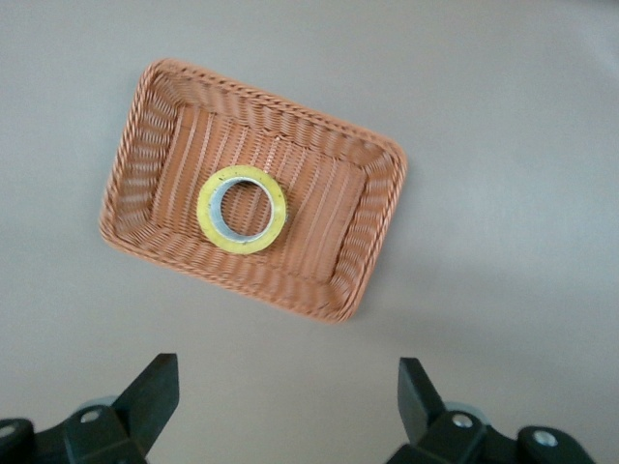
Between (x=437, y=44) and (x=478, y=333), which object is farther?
(x=478, y=333)

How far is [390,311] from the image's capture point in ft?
1.783

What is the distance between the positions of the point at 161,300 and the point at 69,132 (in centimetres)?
26.3

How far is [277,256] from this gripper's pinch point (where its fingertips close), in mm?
371

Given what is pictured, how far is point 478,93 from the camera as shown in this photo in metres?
0.517

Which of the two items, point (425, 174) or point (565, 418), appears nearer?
point (425, 174)

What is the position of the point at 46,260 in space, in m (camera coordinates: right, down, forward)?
(-0.376, 0.034, 0.526)

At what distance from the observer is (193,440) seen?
0.556 metres

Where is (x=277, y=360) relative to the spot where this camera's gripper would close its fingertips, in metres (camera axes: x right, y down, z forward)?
(-0.041, 0.119, 0.383)

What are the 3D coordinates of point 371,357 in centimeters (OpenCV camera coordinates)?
(8.7, 17.7, 54.9)

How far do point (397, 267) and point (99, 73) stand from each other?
0.491 metres

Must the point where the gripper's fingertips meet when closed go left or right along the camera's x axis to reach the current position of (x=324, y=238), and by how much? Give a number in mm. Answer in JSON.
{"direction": "right", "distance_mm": 27}

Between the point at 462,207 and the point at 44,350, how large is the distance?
0.637 m

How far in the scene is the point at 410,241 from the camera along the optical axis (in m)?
0.535

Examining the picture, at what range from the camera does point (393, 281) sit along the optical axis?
0.540m

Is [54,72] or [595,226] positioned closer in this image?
[54,72]

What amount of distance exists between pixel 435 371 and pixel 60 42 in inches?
27.49

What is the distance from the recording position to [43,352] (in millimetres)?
539

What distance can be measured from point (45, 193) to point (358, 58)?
471 millimetres

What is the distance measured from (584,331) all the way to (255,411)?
19.79 inches

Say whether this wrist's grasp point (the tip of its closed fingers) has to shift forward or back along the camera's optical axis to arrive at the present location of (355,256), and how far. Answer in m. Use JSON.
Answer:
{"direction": "forward", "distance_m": 0.333}

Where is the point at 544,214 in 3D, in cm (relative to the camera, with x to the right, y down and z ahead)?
(33.3, -3.2, 53.5)

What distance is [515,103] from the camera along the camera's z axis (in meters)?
0.519

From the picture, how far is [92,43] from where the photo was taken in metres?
0.500

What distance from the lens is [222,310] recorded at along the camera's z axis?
0.539 m
